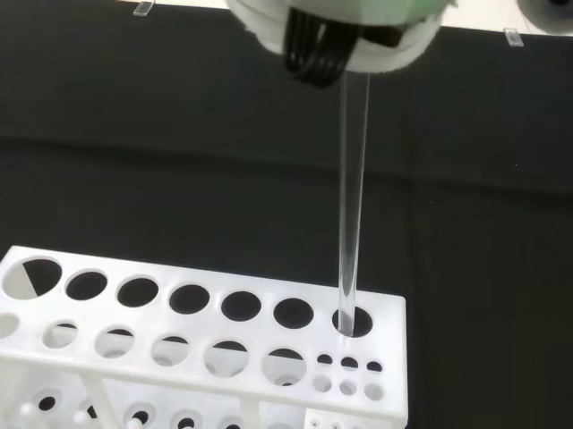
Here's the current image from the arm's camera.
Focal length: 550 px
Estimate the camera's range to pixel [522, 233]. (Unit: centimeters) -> Roughly 46.7 cm.
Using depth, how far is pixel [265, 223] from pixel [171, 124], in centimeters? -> It's about 17.2 cm.
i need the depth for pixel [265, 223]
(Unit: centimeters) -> Depth: 46.1 cm.
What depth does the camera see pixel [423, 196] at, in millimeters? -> Pixel [423, 196] sits about 496 mm away.
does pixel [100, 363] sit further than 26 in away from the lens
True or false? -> False.
